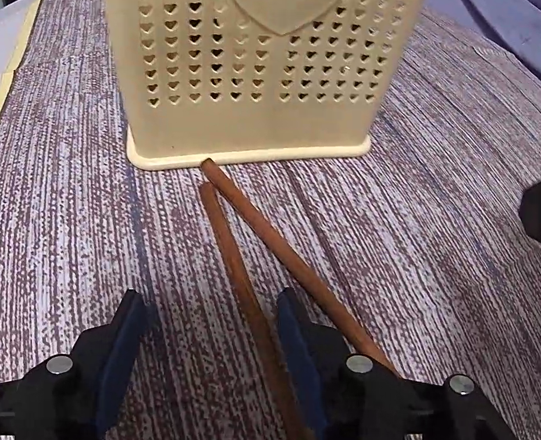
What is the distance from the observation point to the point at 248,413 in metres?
0.106

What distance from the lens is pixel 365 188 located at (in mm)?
176

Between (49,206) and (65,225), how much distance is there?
0.61 inches

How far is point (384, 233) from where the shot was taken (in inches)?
6.34

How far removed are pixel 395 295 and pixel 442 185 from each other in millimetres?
84

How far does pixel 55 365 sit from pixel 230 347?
0.063 meters

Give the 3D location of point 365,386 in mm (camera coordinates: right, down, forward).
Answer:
(23, 38, 75)

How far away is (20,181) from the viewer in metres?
0.145

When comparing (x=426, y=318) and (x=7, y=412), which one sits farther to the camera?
(x=426, y=318)

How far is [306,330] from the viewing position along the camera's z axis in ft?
0.331

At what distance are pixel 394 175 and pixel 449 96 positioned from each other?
0.135 m

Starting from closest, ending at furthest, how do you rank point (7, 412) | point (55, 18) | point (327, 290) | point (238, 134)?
1. point (7, 412)
2. point (327, 290)
3. point (238, 134)
4. point (55, 18)

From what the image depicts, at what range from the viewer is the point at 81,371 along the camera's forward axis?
7.1 cm

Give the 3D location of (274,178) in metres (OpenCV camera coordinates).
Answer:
(0.002, -0.020, 0.171)

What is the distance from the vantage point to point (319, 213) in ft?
0.533

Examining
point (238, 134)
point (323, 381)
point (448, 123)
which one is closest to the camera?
point (323, 381)

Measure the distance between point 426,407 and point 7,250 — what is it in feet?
0.534

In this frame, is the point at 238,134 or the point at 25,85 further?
the point at 25,85

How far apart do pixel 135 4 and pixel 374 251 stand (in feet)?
0.450

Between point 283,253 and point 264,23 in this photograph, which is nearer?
point 264,23

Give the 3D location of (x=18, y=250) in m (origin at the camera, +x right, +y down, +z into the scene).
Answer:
(-0.106, 0.014, 0.125)

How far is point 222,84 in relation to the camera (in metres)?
0.138

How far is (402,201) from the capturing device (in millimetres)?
175
